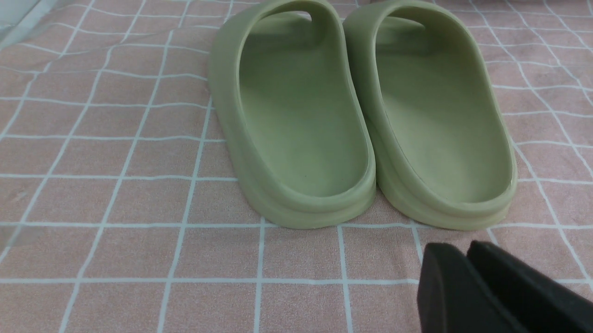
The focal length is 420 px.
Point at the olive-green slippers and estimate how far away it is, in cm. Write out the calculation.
Position in the image: (358, 116)
Opposite edges: (218, 114), (501, 114)
Size in the image = 501 − 218 = 283 px
Actual size ≈ 19.5 cm
Depth = focal length × actual size / size in the image = 420 × 19.5 / 283 = 28.9 cm
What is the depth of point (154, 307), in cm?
21.9
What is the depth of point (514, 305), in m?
0.090
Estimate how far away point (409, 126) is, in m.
0.309
